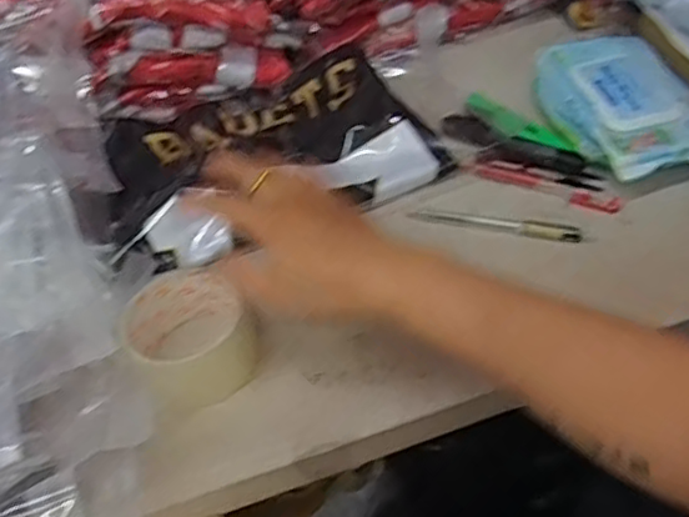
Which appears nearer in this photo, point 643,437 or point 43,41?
point 643,437

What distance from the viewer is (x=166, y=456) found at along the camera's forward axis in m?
0.45

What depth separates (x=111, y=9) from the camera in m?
0.60

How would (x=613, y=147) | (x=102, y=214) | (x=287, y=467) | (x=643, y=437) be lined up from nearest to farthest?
(x=643, y=437)
(x=287, y=467)
(x=613, y=147)
(x=102, y=214)

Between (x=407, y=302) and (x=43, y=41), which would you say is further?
(x=43, y=41)

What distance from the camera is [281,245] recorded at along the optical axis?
415mm

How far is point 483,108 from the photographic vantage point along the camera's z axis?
2.067 feet

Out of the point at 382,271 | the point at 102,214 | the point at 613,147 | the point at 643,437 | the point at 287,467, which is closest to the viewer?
the point at 643,437

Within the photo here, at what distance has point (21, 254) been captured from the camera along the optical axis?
439 millimetres

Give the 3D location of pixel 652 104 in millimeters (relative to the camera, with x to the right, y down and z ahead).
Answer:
(243, -122, 556)

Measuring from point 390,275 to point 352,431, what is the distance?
0.11 meters

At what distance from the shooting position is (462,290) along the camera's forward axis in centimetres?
37.9

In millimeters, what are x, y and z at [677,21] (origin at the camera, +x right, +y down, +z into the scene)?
(249, -177, 528)

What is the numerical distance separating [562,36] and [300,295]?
47.8 centimetres

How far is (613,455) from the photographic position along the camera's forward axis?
0.36 meters

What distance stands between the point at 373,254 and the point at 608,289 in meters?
0.20

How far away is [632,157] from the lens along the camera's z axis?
53.2cm

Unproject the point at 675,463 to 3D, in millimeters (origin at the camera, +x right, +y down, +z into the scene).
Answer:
(160, 99, 340)

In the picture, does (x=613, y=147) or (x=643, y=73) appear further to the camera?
(x=643, y=73)

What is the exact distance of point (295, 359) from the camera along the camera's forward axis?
0.48m

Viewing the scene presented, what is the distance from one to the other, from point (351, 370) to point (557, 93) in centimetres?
29.3

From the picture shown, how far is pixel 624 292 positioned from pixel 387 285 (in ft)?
0.67

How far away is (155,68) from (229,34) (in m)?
0.08
